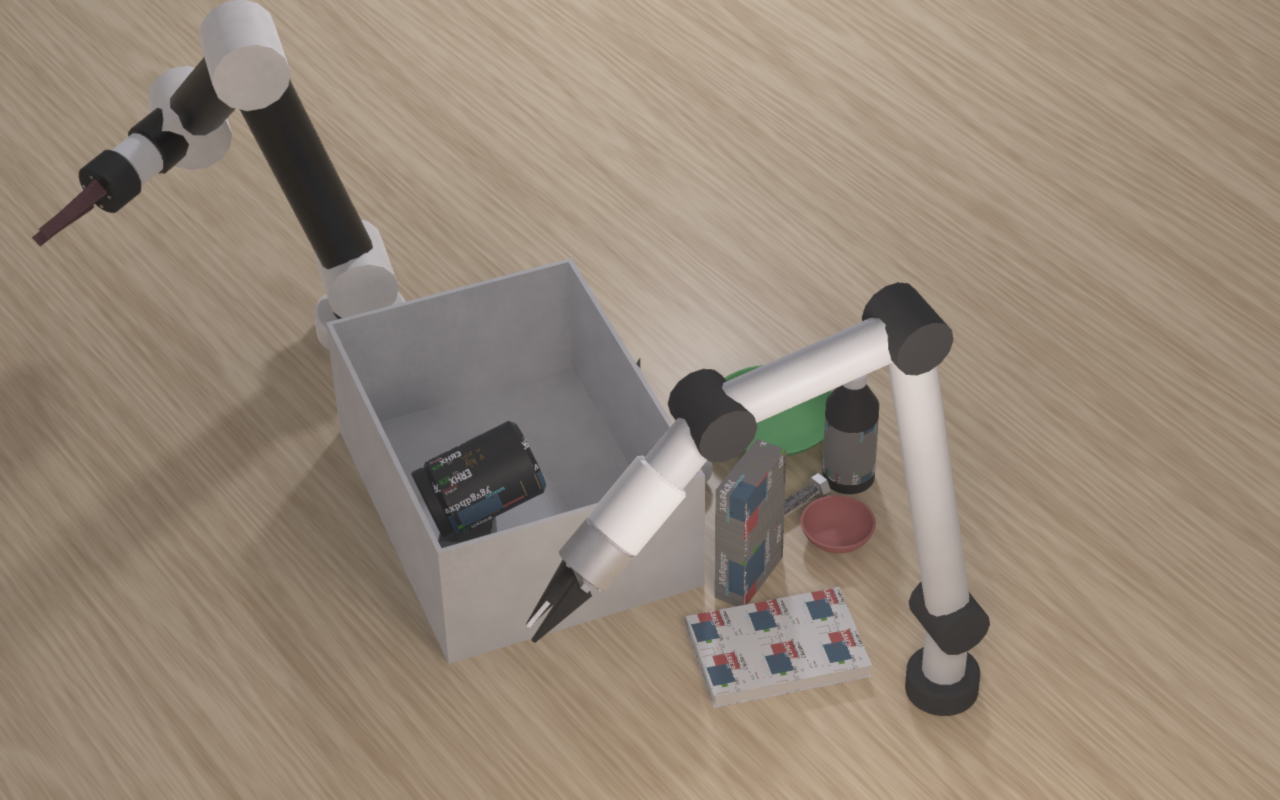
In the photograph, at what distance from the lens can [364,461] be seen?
2.913 meters

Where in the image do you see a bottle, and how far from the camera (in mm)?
(850, 437), 2870 mm

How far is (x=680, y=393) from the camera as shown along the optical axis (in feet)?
7.618

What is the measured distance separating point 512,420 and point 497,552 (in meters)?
0.387

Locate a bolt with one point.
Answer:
(808, 492)

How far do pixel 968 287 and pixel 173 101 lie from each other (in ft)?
3.304

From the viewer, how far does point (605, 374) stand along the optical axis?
9.715ft

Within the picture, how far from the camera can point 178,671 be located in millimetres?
2743

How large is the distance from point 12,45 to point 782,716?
1.645 m

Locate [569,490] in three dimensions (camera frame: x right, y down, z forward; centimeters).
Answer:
(-8.1, 10.5, 293.8)

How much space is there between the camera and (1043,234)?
10.762ft

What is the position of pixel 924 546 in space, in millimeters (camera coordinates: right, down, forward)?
(282, 145, 2521)

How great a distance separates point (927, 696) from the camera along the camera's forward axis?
2663 millimetres

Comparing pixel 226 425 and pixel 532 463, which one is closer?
pixel 532 463

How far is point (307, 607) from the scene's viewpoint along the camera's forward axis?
2811mm

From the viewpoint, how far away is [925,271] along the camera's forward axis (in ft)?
10.591

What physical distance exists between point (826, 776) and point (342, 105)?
1337 mm

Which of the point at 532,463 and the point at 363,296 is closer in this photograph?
the point at 532,463

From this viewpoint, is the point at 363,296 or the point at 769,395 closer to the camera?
the point at 769,395
